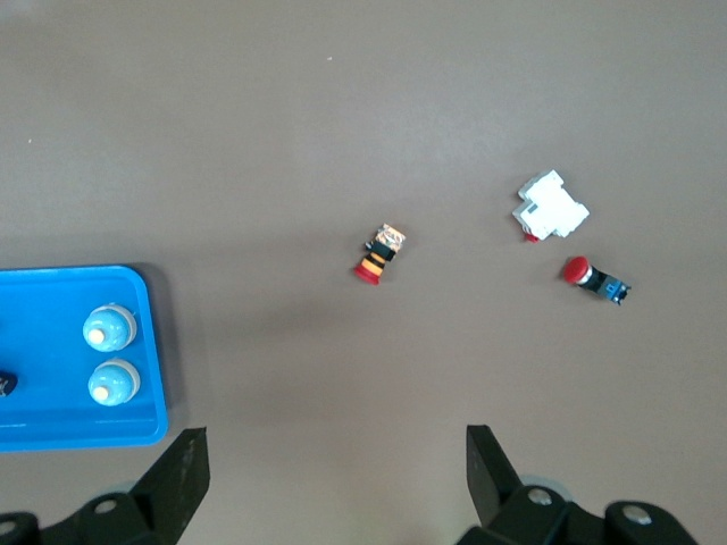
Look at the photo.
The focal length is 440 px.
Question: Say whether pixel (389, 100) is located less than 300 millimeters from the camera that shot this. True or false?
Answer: false

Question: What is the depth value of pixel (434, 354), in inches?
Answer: roughly 24.5 inches

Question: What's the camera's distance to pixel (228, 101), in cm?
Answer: roughly 55.3 centimeters

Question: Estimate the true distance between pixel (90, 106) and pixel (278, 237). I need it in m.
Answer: roughly 0.291 meters

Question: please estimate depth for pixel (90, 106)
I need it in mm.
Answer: roughly 557 millimeters

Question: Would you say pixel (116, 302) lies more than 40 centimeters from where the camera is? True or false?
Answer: true

